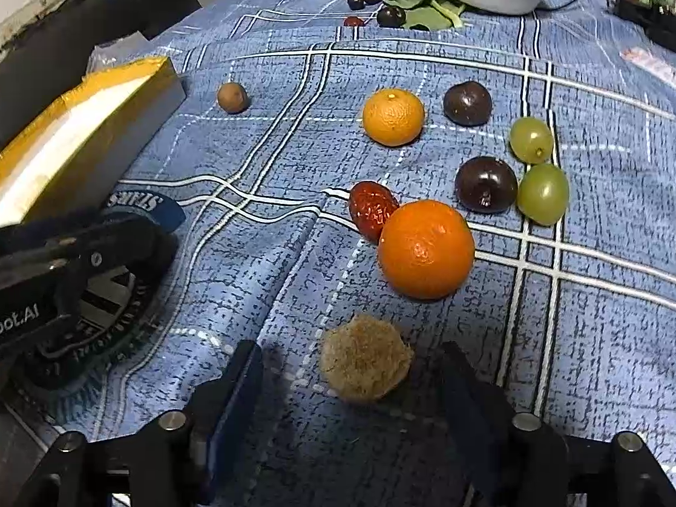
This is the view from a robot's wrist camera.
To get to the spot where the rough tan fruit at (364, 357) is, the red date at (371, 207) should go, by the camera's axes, 0.4 cm left, 5.1 cm down and 3.7 cm back.
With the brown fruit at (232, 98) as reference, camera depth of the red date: closer.
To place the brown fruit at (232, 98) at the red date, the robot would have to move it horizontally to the right in the image.
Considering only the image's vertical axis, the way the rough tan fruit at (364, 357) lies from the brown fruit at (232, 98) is down.
